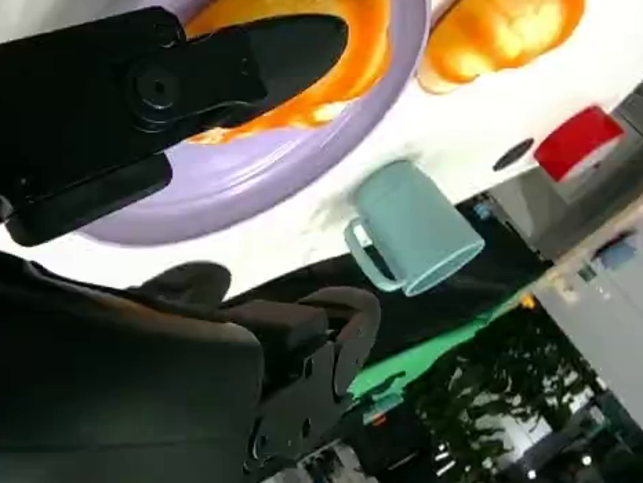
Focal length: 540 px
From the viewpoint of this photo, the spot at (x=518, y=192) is 2206 millimeters away.
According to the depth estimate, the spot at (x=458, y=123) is 484 millimeters from the camera.
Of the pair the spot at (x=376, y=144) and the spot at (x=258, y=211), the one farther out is the spot at (x=376, y=144).
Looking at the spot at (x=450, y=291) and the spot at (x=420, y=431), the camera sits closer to the spot at (x=450, y=291).
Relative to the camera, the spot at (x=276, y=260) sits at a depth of 519 millimeters.
